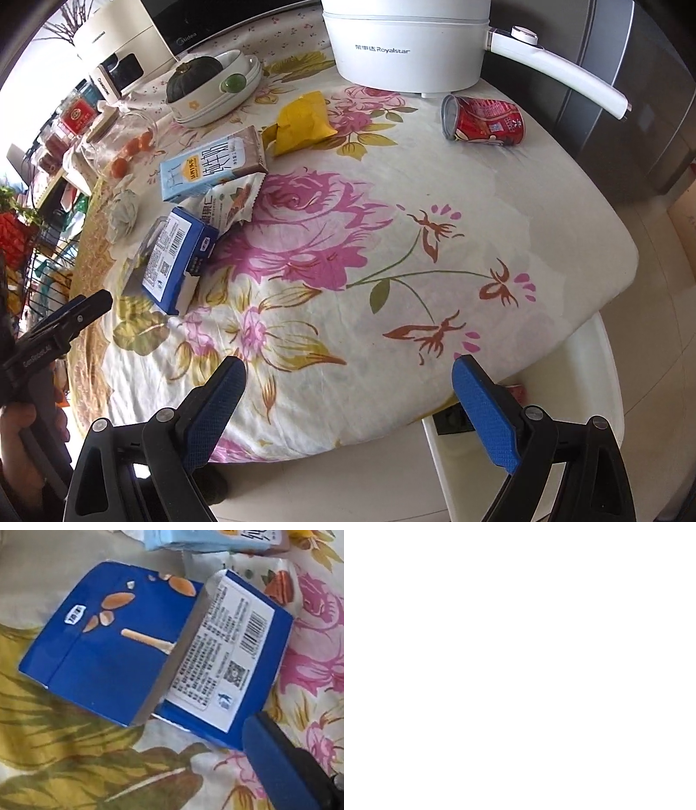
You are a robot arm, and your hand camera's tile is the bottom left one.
Q1. Depth of point [308, 634] from the viewer? Roughly is fine.
A1. Roughly 25 cm.

Q2. From where this photo was taken, how far away is point [22, 708]? Roughly is fine.
A2. Roughly 16 cm.

Q3. Compare the depth of point [27, 755] and point [197, 765]; which is closer to the camera?
A3. Point [27, 755].

